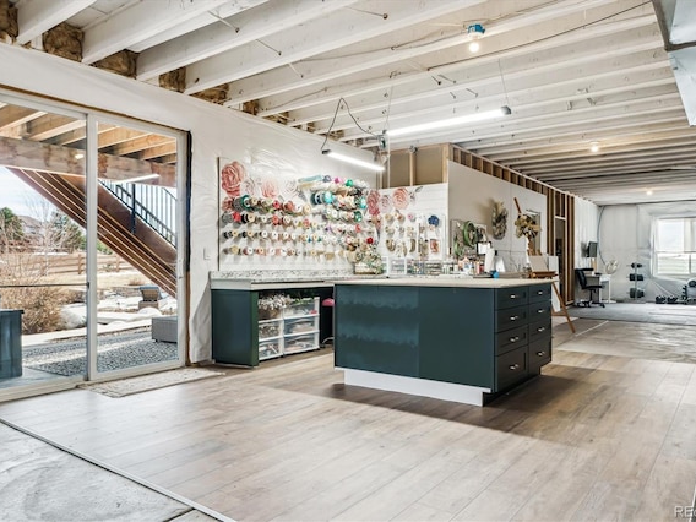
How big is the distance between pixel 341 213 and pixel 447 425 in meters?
4.15

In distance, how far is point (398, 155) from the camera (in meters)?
7.81

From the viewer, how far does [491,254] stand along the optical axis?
7.25m

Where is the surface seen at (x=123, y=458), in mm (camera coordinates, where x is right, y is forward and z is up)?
(-1184, 2655, -1043)

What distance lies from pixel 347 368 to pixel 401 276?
303cm

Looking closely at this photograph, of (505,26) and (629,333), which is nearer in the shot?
(505,26)

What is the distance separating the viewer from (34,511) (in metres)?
2.11

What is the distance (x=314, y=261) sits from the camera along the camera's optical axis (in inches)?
256

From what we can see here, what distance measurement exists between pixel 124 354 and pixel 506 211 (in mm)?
6619

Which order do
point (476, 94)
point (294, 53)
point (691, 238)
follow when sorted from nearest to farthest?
point (294, 53)
point (476, 94)
point (691, 238)

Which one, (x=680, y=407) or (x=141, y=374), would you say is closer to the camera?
(x=680, y=407)

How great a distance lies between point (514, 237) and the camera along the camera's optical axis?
30.7 ft

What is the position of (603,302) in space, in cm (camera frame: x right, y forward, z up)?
(688, 1320, -110)

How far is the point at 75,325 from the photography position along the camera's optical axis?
171 inches

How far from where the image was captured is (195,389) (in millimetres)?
4161

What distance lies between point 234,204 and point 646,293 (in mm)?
13178

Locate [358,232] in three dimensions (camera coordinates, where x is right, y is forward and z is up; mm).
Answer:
(154, 7209, 418)

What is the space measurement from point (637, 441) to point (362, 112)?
4.80 meters

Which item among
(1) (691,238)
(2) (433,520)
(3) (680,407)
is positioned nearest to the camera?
(2) (433,520)

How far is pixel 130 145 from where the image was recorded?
5.02 m

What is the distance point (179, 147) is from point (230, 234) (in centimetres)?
103

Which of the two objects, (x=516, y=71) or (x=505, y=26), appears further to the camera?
(x=516, y=71)

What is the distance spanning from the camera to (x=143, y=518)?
6.70 ft
